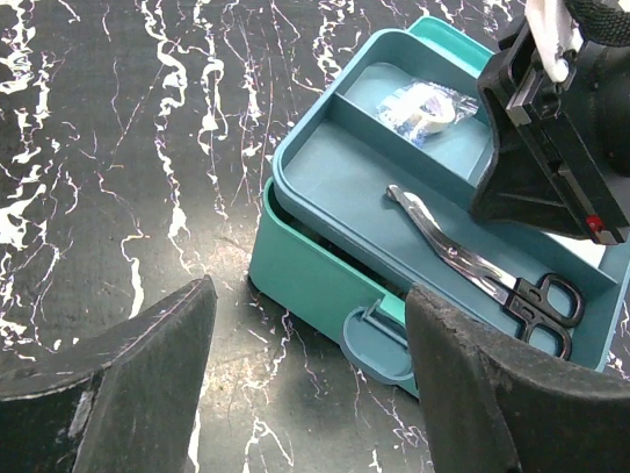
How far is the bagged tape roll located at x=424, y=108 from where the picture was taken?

29.4cm from the camera.

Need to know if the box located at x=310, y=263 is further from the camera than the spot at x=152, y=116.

No

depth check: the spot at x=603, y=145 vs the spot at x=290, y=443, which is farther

That's the spot at x=290, y=443.

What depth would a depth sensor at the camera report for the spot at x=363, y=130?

Somewhere near 28.5cm.

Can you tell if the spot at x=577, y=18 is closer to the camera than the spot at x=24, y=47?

Yes

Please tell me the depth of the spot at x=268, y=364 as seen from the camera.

Approximately 34.6cm.

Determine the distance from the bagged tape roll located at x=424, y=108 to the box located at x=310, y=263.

I'd say 12.4cm.

